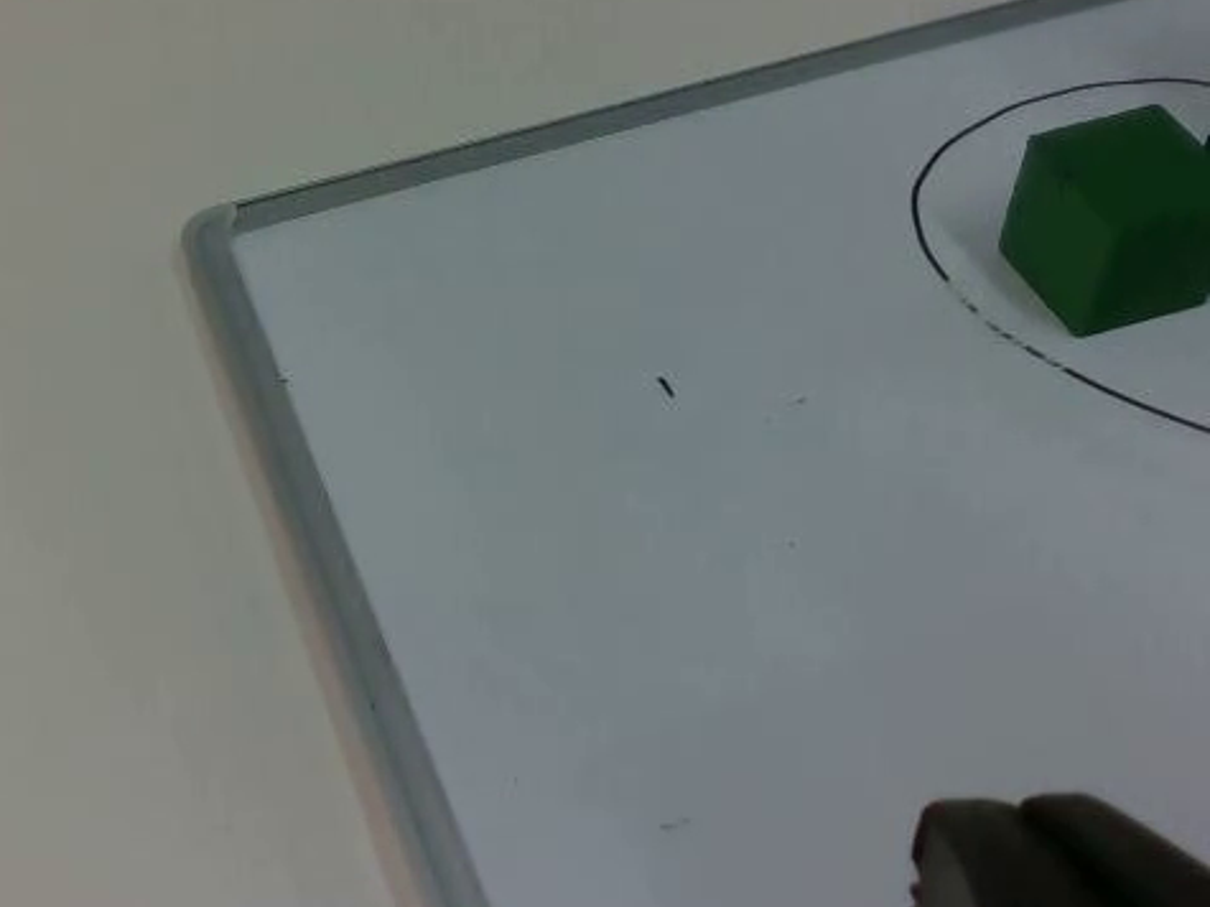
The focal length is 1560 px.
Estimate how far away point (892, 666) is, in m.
0.446
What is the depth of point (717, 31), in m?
0.662
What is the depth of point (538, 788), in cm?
42.6
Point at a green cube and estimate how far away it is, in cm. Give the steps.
Position in the image: (1109, 222)
Edges: (1104, 115), (1104, 332)
Size in pixels = 332 - 115 = 217 px
Actual size ≈ 7.1 cm
Depth = focal length × actual size / size in pixels = 1560 × 7.1 / 217 = 51.0 cm
